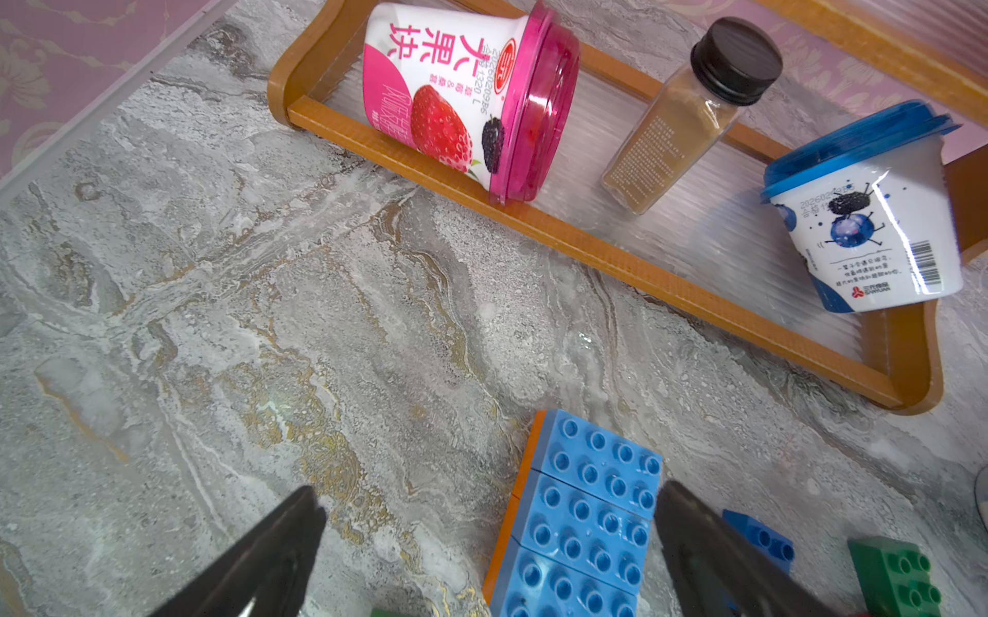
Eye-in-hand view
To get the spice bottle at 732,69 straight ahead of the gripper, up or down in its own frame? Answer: It's up in the gripper's frame.
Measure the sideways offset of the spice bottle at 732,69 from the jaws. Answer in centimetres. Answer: 11.8 cm to the right.
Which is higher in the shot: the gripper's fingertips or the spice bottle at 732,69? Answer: In the shot, the spice bottle at 732,69 appears higher than the gripper's fingertips.
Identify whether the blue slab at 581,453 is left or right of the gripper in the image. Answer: That's right.
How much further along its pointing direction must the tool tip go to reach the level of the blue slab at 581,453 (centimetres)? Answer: 6.6 cm ahead.
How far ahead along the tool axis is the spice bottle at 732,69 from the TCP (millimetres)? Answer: 136 mm from the fingertips.
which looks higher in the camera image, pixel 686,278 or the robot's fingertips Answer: Pixel 686,278 is higher in the camera image.
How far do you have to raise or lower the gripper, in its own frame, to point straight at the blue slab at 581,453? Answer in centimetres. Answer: Go 5.9 cm down.
